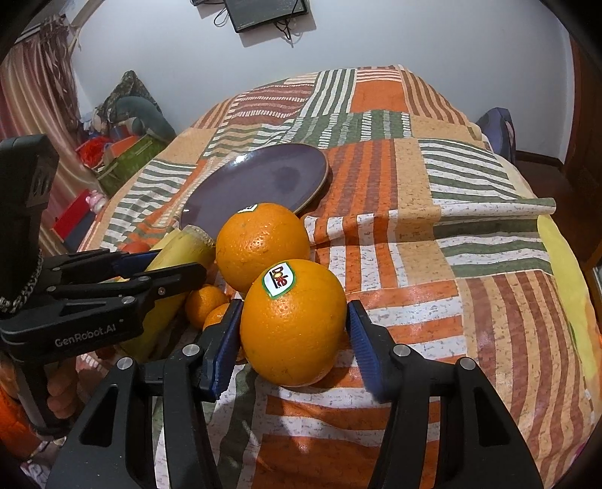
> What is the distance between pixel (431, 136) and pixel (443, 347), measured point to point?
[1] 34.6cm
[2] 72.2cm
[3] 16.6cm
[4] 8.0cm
1
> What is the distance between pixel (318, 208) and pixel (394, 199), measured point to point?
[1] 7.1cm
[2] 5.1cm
1
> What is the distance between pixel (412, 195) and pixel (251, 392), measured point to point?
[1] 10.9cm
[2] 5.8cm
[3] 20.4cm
3
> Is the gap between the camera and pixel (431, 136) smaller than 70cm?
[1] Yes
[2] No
1
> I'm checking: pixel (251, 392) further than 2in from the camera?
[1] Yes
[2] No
1
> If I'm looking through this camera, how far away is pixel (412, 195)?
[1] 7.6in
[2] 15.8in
1
